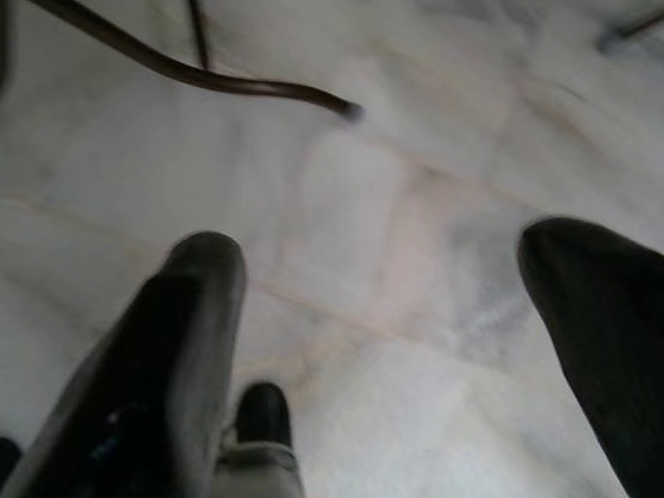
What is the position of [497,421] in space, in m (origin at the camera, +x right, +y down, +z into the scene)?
(0.229, 0.238, 0.673)

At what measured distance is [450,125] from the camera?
77.2 cm

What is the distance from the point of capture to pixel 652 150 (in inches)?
32.11

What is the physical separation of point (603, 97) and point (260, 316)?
0.68 m

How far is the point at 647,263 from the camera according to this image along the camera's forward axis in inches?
2.86

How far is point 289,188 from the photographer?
689mm

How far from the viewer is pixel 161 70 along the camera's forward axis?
516 mm

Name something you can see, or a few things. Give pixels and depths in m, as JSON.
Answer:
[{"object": "pale floor", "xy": [397, 192], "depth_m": 0.711}]

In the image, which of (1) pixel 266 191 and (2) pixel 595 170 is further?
(2) pixel 595 170

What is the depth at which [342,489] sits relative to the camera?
0.64m

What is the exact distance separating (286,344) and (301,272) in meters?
0.10

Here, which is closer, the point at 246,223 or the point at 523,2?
the point at 246,223

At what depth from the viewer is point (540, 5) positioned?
0.82 meters

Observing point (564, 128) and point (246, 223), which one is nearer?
point (246, 223)

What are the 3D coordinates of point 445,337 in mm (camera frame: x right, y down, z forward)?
(159, 125, 681)

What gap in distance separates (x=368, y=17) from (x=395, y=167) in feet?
0.93

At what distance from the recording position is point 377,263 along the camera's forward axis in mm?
685

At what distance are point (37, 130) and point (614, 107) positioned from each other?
95.3cm
